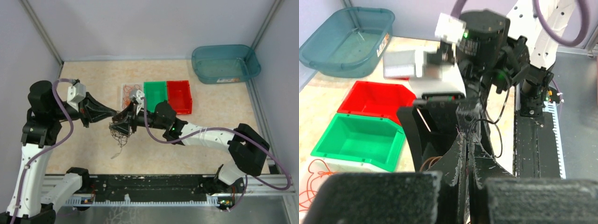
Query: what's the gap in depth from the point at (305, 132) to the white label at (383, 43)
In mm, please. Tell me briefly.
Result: Looks like 171mm.
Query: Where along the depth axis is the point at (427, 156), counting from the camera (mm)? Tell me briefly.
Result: Around 233mm.
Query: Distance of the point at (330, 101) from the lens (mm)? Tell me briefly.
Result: Approximately 679mm.
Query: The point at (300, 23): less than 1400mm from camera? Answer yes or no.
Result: yes
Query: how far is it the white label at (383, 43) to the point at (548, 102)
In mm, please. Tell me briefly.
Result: Approximately 633mm.
